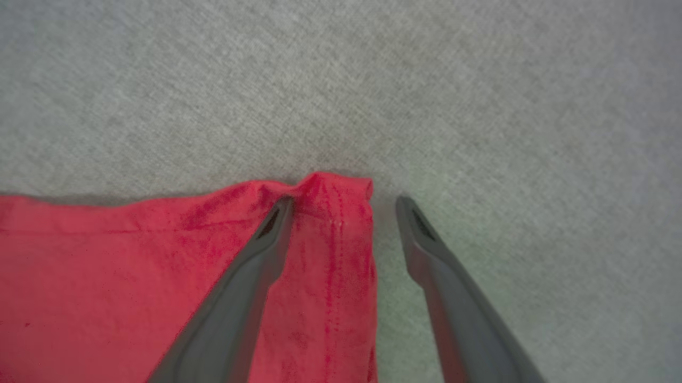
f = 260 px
Could you estimate how far the surface at (x=124, y=18) is from the camera? Answer in cm.

8.2

Judge whether the surface at (x=350, y=279) lies more than 20 cm away from the camera. Yes or no?

No.

Camera-to-surface at (x=323, y=315) range? Answer in cm.

10.4

How far would I have to move to get from the surface at (x=234, y=142) to the surface at (x=350, y=279) in a straight line? Answer in cm.

6.6

From the surface at (x=224, y=178), how far is the surface at (x=331, y=318)? Answer in cm.

6.9

Tell me the distance between the surface at (x=124, y=18) and the surface at (x=323, y=315). Answer in cm.

12.6

Quick one: depth of the surface at (x=331, y=318)? Answer in cm.

10.5

